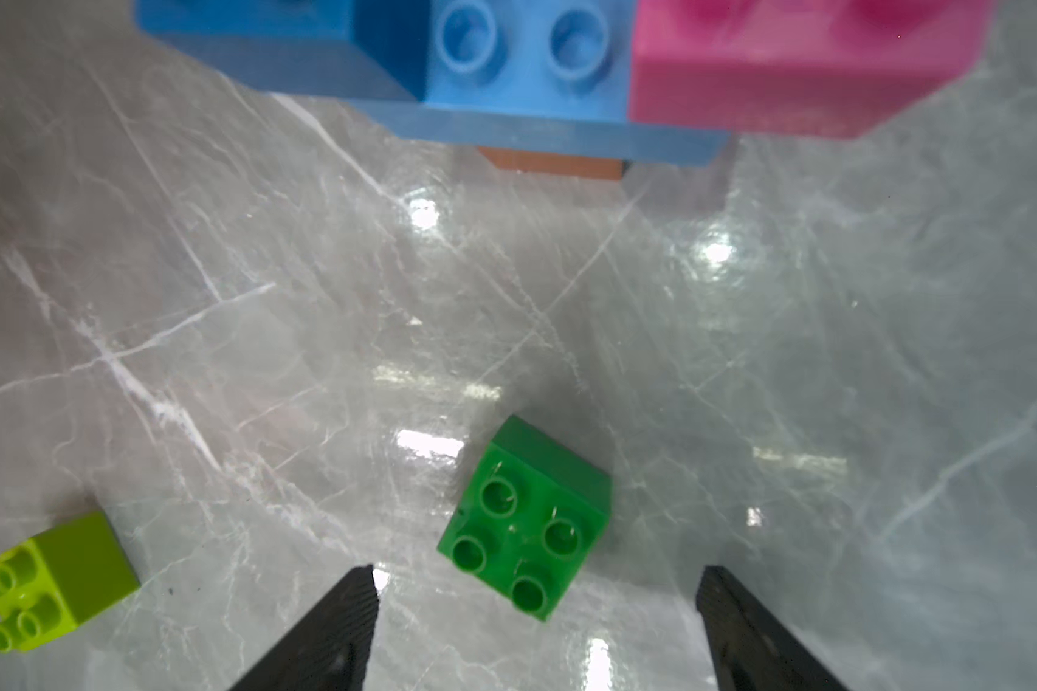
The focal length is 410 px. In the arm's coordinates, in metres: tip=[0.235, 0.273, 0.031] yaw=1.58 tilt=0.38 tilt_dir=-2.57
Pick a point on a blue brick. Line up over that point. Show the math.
Blue brick: pixel (346, 49)
Going straight down, the gripper lands at: (540, 589)
Gap right in the image ≈ -0.019 m
Gap up in the image ≈ 0.092 m
Image right, in the arm's axes = (cos(yaw), sin(yaw)) = (cos(1.58), sin(1.58)) = (-0.009, 1.000)
Image up, in the arm's axes = (-sin(yaw), cos(yaw)) = (-1.000, -0.009)
Move = gap right · image right + gap up · image up = -0.019 · (-0.009, 1.000) + 0.092 · (-1.000, -0.009) = (-0.092, -0.020) m
New position = tip + move = (0.235, 0.273) + (-0.092, -0.020) = (0.143, 0.253) m
Distance to move = √((-0.092)² + (-0.020)²) = 0.094 m
Lined up before moving (within 0.02 m)? 0.094 ≥ 0.02, so no
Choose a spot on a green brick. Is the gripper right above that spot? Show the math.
Green brick: pixel (532, 515)
Going straight down, the gripper lands at: (540, 589)
Gap right in the image ≈ -0.003 m
Gap up in the image ≈ 0.017 m
Image right, in the arm's axes = (cos(yaw), sin(yaw)) = (cos(1.58), sin(1.58)) = (-0.009, 1.000)
Image up, in the arm's axes = (-sin(yaw), cos(yaw)) = (-1.000, -0.009)
Move = gap right · image right + gap up · image up = -0.003 · (-0.009, 1.000) + 0.017 · (-1.000, -0.009) = (-0.017, -0.003) m
New position = tip + move = (0.235, 0.273) + (-0.017, -0.003) = (0.218, 0.270) m
Distance to move = √((-0.017)² + (-0.003)²) = 0.017 m
Lined up (within 0.02 m)? 0.017 < 0.02, so yes
